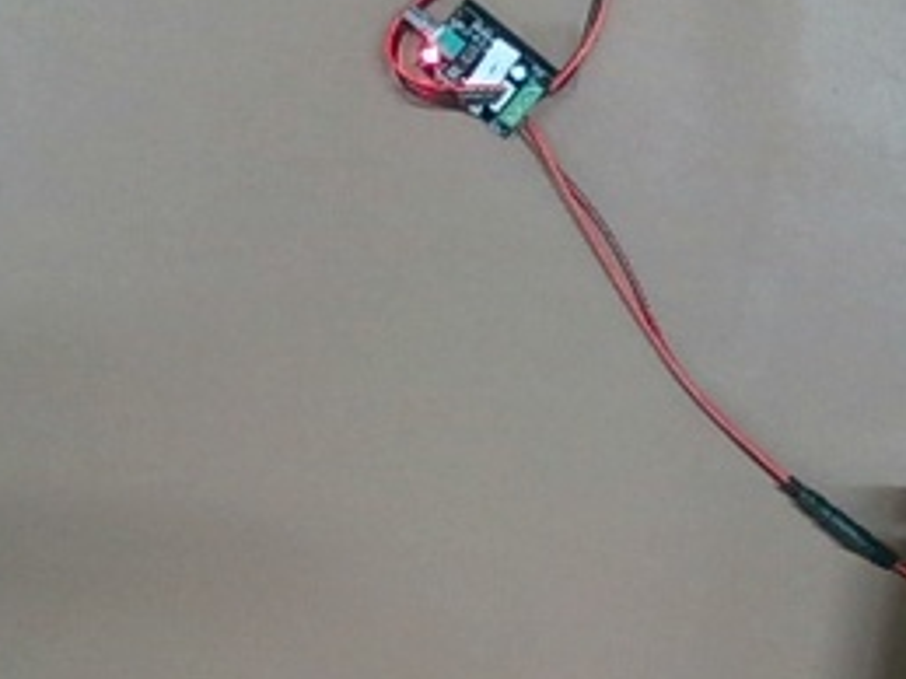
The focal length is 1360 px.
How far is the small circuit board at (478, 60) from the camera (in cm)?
54.2
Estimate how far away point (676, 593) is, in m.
0.595
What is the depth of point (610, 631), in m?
0.596
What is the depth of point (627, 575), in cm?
59.3
